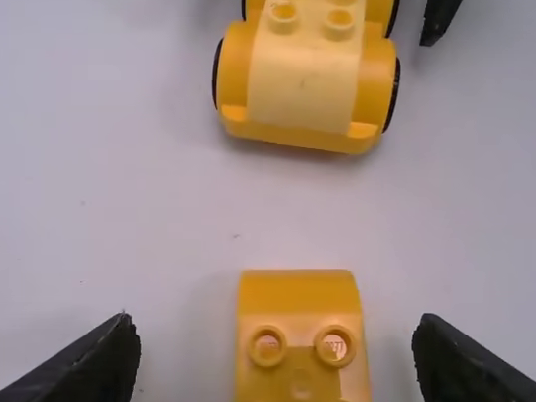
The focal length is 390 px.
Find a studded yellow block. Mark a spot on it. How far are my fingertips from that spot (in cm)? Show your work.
Where the fingertips would meet: at (273, 336), depth ≈ 9.5 cm
Studded yellow block: at (300, 349), depth ≈ 9.1 cm
Forward = object depth - fingertip depth = 9.1 - 9.5 = -0.4 cm
Right of the fingertips ≈ 0.6 cm
Down from the fingertips ≈ 0.2 cm
Total distance = √(forward² + right² + down²) = √((-0.4)² + 0.6² + 0.2²) = 0.7 cm
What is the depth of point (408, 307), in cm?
11.9
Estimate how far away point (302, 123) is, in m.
0.121
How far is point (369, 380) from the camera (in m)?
0.090
